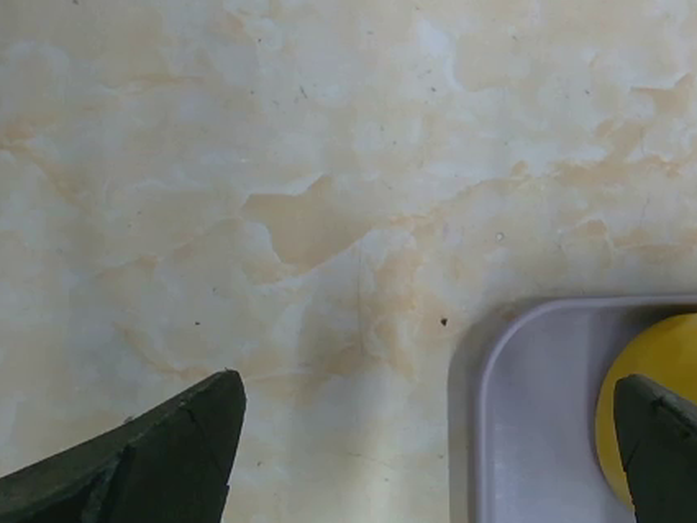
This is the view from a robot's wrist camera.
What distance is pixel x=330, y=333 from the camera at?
~220 mm

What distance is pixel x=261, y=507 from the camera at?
~214 mm

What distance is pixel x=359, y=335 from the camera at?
~221 mm

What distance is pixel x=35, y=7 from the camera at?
~217 mm

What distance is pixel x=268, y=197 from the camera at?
~221 mm

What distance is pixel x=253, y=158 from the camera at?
~221 mm

